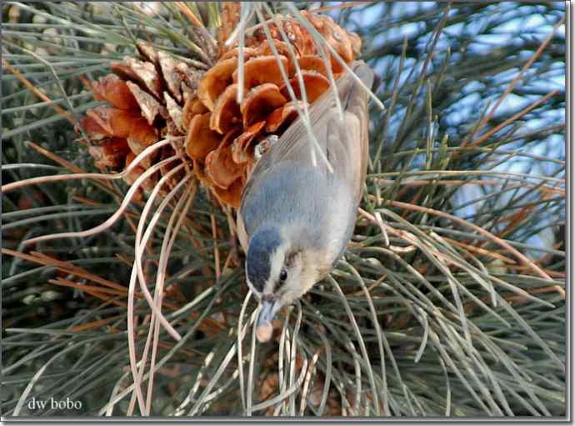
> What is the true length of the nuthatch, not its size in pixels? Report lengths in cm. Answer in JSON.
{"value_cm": 11.0}
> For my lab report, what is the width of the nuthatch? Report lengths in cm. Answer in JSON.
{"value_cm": 4.2}
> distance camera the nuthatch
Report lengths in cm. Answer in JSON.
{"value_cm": 41.1}
